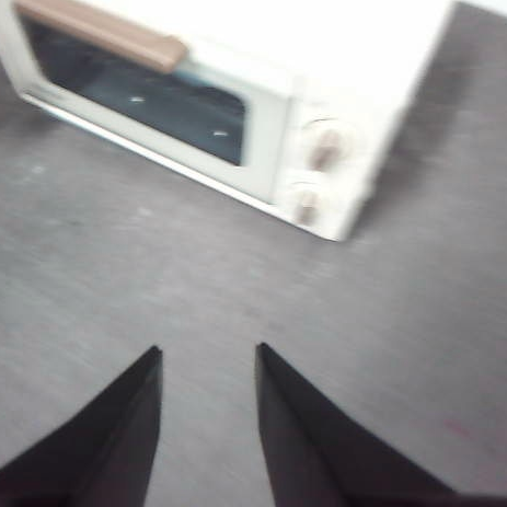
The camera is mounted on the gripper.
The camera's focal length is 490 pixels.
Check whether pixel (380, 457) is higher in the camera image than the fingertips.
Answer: no
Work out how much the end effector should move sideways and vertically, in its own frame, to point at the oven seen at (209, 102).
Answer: right 0.2 cm / up 3.4 cm
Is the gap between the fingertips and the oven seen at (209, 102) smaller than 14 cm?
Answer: no
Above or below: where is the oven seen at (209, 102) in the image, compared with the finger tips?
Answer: above
